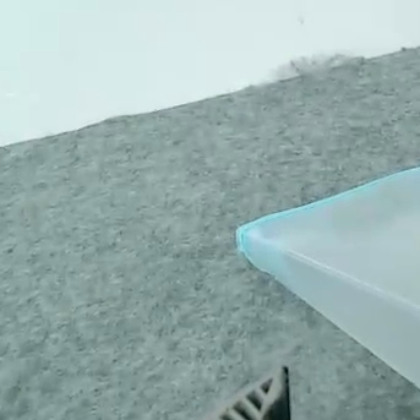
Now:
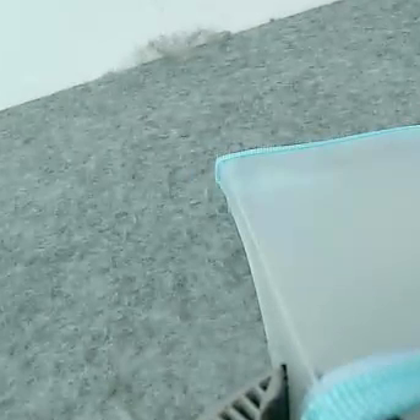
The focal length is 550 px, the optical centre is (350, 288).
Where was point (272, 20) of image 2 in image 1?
[403, 49]
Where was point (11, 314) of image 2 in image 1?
[160, 299]
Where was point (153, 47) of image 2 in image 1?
[293, 66]
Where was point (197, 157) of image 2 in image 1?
[327, 175]
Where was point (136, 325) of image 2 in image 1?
[267, 324]
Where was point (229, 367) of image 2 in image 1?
[348, 376]
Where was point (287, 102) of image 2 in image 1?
[413, 131]
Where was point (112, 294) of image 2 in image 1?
[247, 294]
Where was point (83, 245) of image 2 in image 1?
[224, 245]
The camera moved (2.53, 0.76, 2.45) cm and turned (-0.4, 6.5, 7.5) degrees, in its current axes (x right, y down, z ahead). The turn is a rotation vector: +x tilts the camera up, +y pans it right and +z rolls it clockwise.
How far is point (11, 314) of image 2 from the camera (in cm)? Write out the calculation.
Same point in image 1: (160, 299)
Lens distortion: small
Without the rotation = (160, 299) rotated by (0.4, -6.5, -7.5) degrees = (90, 326)
Disparity in x = 90 - 11 = 79 px
Pixels from centre = 90 - 350 = -260 px
Depth = (focal length * move right - pixels from centre * move ahead) / disparity = (550 * 2.53 - (-260) * 2.45) / 79 = (1391.5 - (-637)) / 79 = 2028.5 / 79 = 25.7 cm
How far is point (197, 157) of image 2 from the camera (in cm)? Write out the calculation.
Same point in image 1: (327, 175)
Lens distortion: small
Without the rotation = (327, 175) rotated by (0.4, -6.5, -7.5) degrees = (249, 178)
Disparity in x = 249 - 197 = 52 px
Pixels from centre = 249 - 350 = -101 px
Depth = (focal length * move right - pixels from centre * move ahead) / disparity = (550 * 2.53 - (-101) * 2.45) / 52 = (1391.5 - (-247.45)) / 52 = 1638.95 / 52 = 31.5 cm
